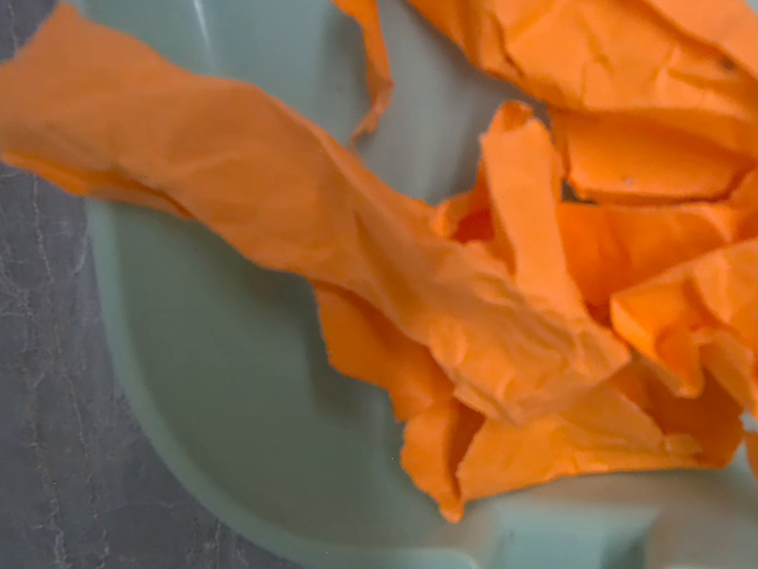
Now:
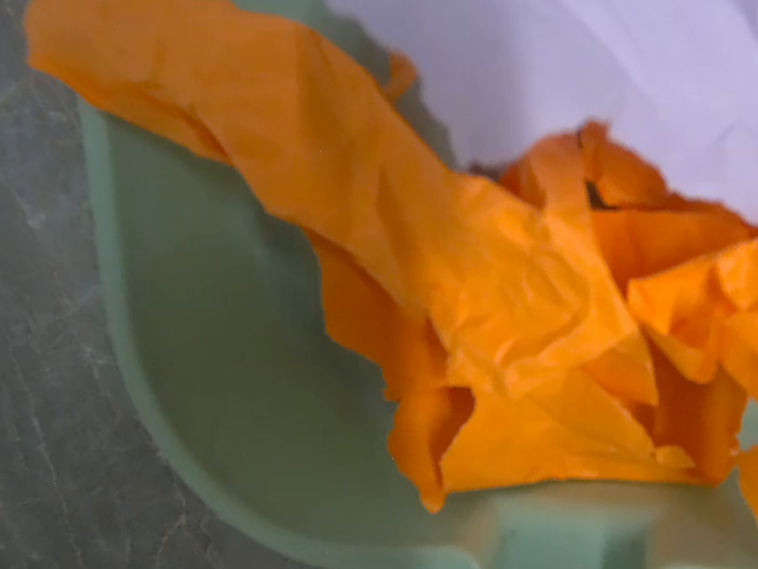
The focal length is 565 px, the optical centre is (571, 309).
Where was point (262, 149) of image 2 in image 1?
moved
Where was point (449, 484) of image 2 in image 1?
moved
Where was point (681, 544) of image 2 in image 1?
moved
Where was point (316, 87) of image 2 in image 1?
moved
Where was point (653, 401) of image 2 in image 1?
moved
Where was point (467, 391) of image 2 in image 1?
moved
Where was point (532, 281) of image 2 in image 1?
moved
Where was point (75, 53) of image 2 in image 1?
moved
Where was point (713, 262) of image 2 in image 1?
moved
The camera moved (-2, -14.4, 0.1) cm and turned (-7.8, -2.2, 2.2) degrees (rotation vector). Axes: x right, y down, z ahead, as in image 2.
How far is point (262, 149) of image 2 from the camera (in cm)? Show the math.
Match in image 1: it moved, so can't triangulate
Depth by eye: about 7.4 cm
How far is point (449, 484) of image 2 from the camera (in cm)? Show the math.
Match in image 1: it moved, so can't triangulate
Depth by eye: about 8.6 cm
